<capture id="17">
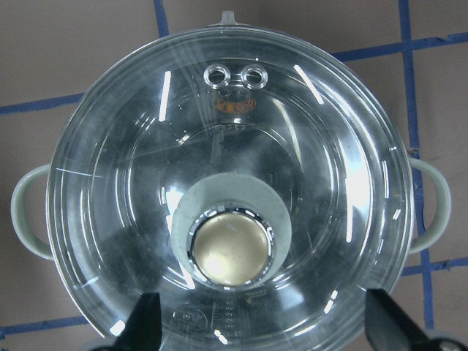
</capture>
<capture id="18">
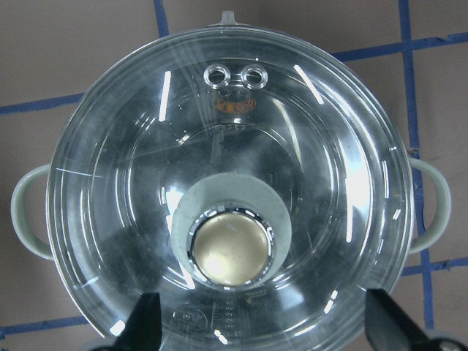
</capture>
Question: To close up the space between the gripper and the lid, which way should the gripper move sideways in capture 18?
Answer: left

